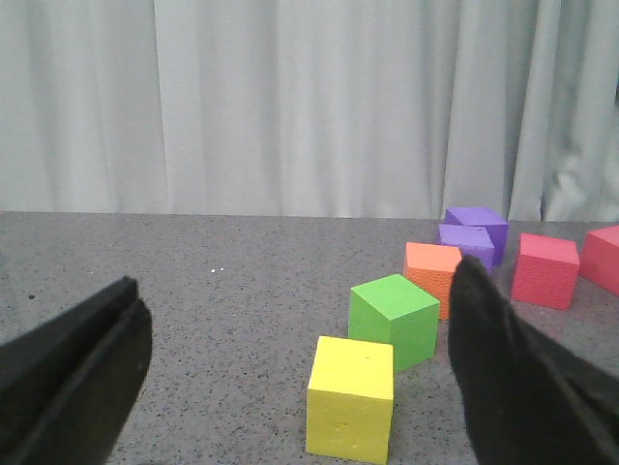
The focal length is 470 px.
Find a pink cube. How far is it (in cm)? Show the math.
Location: (546, 262)
Edges: (540, 305), (552, 237)
Size in pixels = √((552 − 540)² + (305 − 237)²) = 69 px
Physical size ≈ 8.3 cm
Distance = focal length × physical size / size in pixels = 470 × 8.3 / 69 = 56.5 cm
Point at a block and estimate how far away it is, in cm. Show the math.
Location: (351, 380)
Edges: (307, 395), (393, 404)
Size in pixels = √((393 − 307)² + (404 − 395)²) = 86 px
Physical size ≈ 6.0 cm
Distance = focal length × physical size / size in pixels = 470 × 6.0 / 86 = 32.8 cm
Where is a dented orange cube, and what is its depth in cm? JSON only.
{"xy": [430, 263], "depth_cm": 50.8}
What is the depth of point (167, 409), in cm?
39.5
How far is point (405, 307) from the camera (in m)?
0.429
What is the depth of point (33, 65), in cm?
70.8
